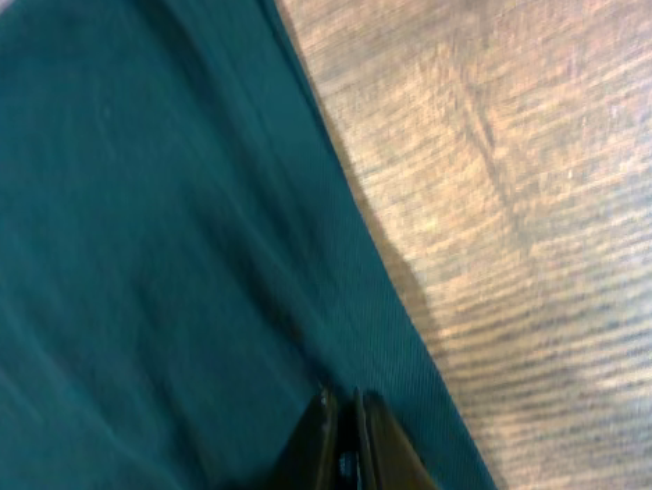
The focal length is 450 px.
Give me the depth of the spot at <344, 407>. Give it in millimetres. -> 130 millimeters.
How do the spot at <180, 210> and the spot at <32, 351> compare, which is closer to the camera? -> The spot at <180, 210>.
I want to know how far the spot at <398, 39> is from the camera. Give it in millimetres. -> 116 millimeters.
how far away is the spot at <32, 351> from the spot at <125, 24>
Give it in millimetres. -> 117 millimeters.
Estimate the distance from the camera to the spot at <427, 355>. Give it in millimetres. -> 121 millimeters.
